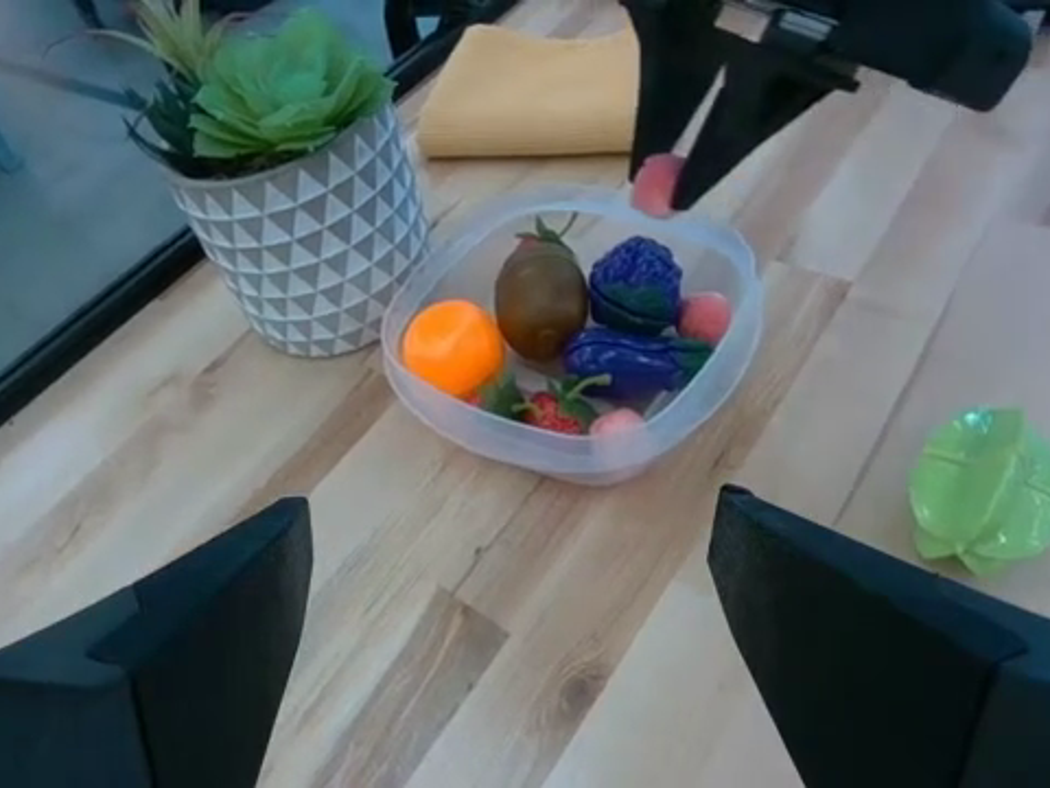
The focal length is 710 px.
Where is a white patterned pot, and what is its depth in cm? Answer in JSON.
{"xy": [309, 228], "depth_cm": 36.4}
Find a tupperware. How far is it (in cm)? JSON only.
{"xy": [576, 458], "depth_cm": 29.9}
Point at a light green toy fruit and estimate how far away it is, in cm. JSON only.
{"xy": [989, 480], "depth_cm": 25.9}
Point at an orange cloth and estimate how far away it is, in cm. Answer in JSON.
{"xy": [532, 97], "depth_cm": 51.5}
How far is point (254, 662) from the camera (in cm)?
8.3
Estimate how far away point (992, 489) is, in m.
0.257
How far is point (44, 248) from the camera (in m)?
2.331
